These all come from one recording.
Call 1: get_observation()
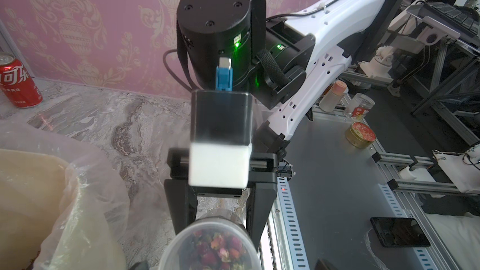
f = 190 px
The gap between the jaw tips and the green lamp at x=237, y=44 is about 14.8 centimetres.
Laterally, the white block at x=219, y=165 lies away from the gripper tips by 0.7 centimetres to the left.
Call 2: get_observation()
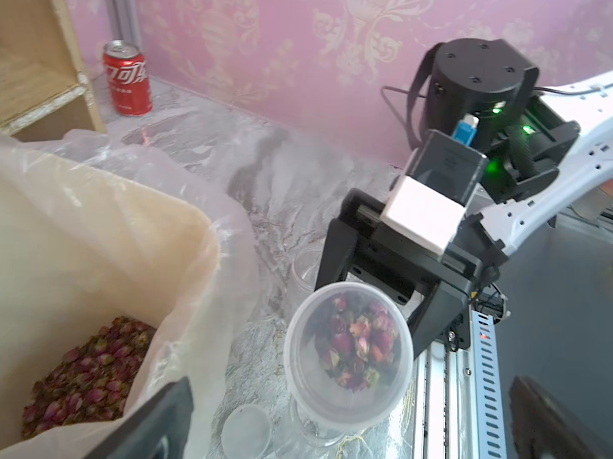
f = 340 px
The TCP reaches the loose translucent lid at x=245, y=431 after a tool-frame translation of 12.3 centimetres to the left, 31.5 centimetres down and 17.9 centimetres forward.
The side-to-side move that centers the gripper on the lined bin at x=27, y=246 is 27.9 centimetres to the left.
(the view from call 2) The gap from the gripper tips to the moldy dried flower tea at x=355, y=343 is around 5.6 centimetres.
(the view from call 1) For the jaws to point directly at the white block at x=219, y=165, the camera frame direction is up.
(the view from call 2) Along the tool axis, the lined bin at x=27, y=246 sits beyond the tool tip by 18.3 centimetres.
